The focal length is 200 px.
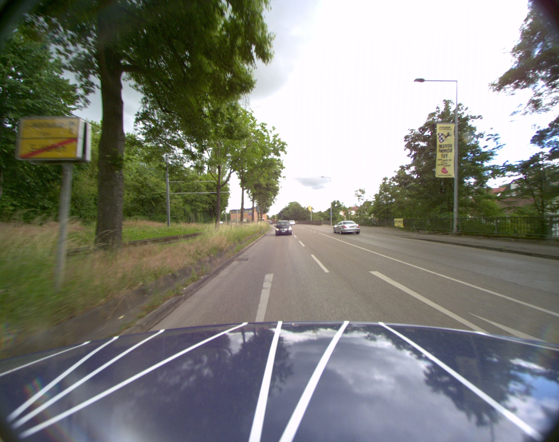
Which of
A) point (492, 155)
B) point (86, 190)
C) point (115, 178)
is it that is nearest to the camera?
point (115, 178)

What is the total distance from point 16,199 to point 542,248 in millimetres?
28906

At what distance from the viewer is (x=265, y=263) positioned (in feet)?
26.2

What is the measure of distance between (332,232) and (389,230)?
6.37 meters

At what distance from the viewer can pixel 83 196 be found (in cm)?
1743

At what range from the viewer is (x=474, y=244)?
31.5ft

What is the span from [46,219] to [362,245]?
22714 millimetres

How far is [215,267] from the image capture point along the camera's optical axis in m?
6.54

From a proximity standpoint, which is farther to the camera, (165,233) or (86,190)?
(165,233)

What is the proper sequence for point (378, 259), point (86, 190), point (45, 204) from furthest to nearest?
point (86, 190)
point (45, 204)
point (378, 259)

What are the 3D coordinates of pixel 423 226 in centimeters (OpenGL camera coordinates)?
(1224, -29, -1687)

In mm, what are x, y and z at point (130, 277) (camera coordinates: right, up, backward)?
(-2662, -970, -3488)

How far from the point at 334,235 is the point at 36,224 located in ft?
75.3

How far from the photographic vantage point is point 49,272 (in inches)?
125

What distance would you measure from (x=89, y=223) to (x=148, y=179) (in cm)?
972

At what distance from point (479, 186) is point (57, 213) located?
33706 mm

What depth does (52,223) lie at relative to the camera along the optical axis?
15.0 meters

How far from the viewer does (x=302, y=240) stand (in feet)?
51.2

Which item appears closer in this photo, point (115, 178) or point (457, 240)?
point (115, 178)

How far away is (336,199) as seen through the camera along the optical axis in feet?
196

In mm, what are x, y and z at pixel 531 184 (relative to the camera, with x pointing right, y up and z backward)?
(14851, 2282, -11635)

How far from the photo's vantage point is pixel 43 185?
13.9 m

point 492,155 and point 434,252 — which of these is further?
point 492,155
